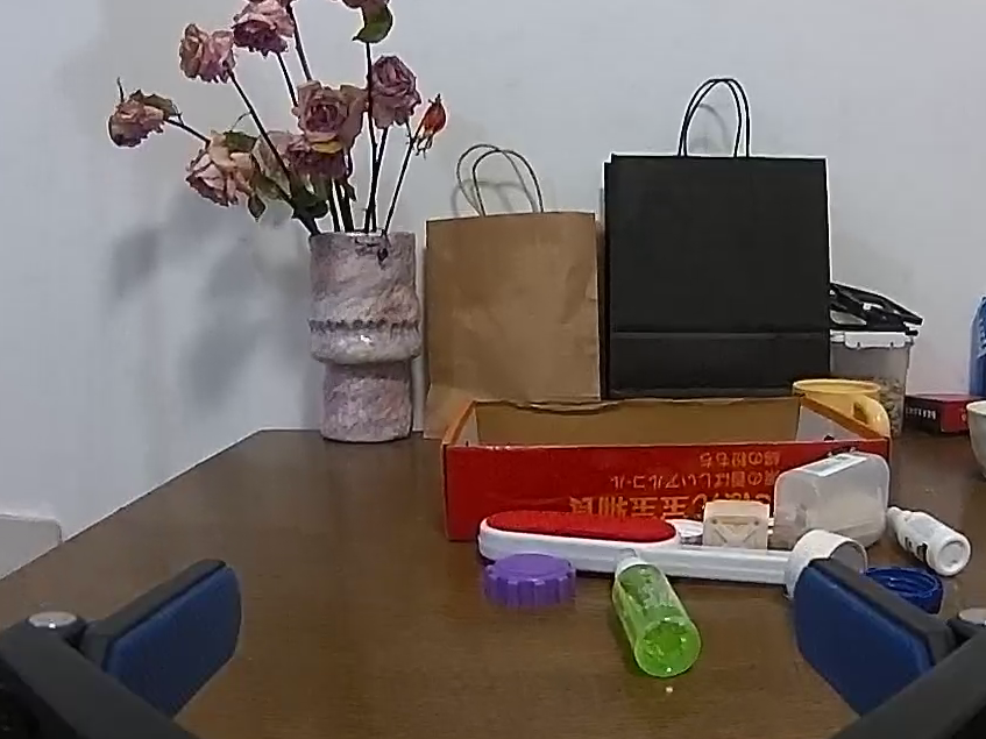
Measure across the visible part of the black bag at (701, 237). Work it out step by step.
Physical span: about 25.9 cm
Endpoints: (603, 237), (828, 237)
Apparent span = 828 - 603 = 225 px
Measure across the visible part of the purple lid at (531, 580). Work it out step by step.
Physical span: about 5.3 cm
Endpoints: (483, 580), (574, 580)
Apparent span = 574 - 483 = 91 px
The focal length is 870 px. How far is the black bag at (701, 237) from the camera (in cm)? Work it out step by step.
Depth = focal length * physical span / apparent span = 870 * 25.9 / 225 = 100.1 cm
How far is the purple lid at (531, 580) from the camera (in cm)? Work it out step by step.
Depth = focal length * physical span / apparent span = 870 * 5.3 / 91 = 50.7 cm
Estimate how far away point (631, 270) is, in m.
0.966
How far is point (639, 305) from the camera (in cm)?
96.6
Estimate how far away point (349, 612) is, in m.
0.482
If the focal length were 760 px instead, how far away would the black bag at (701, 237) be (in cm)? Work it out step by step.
Depth = focal length * physical span / apparent span = 760 * 25.9 / 225 = 87.5 cm
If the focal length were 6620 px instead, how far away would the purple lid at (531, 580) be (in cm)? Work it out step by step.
Depth = focal length * physical span / apparent span = 6620 * 5.3 / 91 = 385.6 cm
